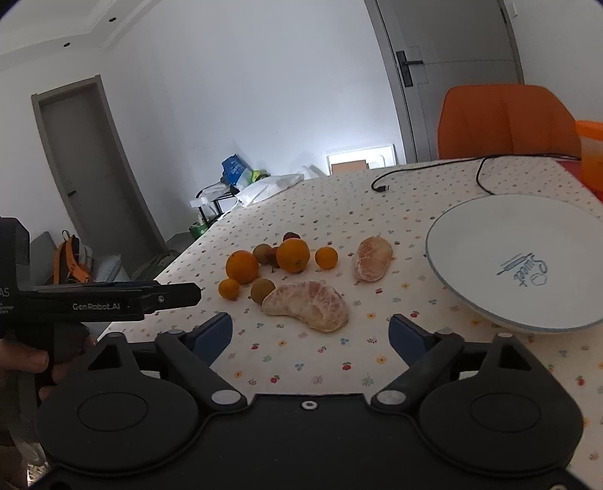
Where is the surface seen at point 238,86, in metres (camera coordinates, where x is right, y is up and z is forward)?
(-0.516, 1.173, 1.734)

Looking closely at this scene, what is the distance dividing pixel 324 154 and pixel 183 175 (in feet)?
4.363

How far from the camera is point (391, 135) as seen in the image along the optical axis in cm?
163.3

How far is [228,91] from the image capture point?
1.775 metres

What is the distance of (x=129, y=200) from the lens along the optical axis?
91.45 inches

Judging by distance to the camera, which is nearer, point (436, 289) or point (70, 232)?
point (436, 289)

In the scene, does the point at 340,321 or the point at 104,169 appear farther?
the point at 104,169

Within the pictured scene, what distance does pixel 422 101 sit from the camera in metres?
1.437

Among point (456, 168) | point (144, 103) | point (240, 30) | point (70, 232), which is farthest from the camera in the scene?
point (144, 103)

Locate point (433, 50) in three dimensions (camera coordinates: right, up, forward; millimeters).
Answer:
(727, 1171, 1230)

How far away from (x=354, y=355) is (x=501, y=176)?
41.0 cm

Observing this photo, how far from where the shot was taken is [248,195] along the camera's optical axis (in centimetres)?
60.4

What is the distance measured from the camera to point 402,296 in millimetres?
243

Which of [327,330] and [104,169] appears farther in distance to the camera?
[104,169]

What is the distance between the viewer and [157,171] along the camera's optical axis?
2.362 meters

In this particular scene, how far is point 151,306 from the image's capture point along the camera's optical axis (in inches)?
6.95

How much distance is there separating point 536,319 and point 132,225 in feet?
9.645

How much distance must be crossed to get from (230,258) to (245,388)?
169mm

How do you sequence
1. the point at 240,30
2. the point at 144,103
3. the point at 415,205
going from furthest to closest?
1. the point at 144,103
2. the point at 240,30
3. the point at 415,205

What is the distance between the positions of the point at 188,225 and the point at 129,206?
0.658m

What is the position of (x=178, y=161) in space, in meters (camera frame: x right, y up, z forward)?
(-1.185, 0.790, 2.241)

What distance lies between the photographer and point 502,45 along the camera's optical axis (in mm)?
1031

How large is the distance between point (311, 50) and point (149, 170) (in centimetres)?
190.4
